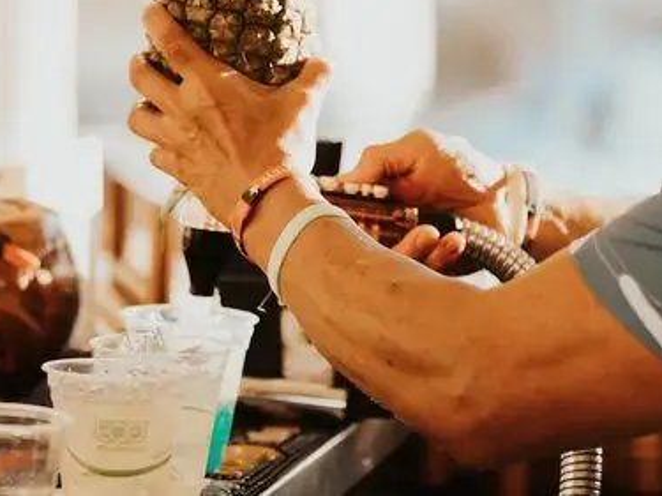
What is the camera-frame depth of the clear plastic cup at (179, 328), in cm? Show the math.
Edges: (125, 307), (218, 470)
Actual span across the line of sight ≈ 19.1 cm
Span in the image = √((218 − 125)² + (470 − 307)²) = 188 px
Focal length ≈ 1730 px
Distance = focal length × actual span ÷ span in the image = 1730 × 19.1 ÷ 188 = 175.8 cm
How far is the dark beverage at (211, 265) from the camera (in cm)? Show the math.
Edges: (209, 229), (209, 296)
Actual span across the line of sight ≈ 7.6 cm
Span in the image = 296 − 229 = 67 px
Distance = focal length × actual span ÷ span in the image = 1730 × 7.6 ÷ 67 = 196.2 cm
